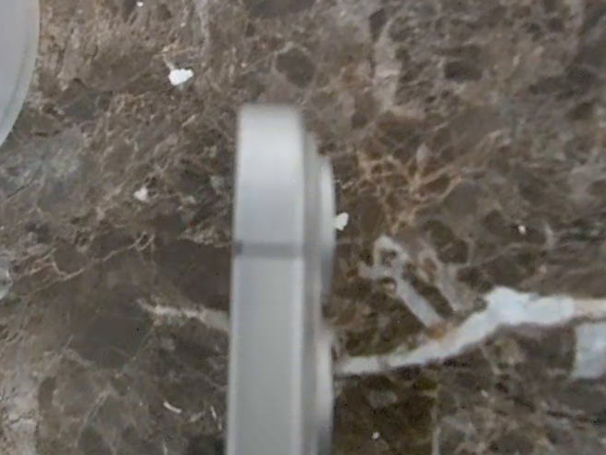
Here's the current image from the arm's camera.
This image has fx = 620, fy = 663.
Operator: Say whether the spot at pixel (294, 268) sits closer to the lens than the spot at pixel (430, 278) does.
A) Yes
B) No
Robot: A
Operator: Would the spot at pixel (120, 102) be farther from the viewpoint than the spot at pixel (572, 223)?
A) No
B) Yes
Robot: B
Operator: Which of the spot at pixel (595, 75) or the spot at pixel (130, 325) is the shorter distance from the camera?
A) the spot at pixel (595, 75)
B) the spot at pixel (130, 325)
Robot: A
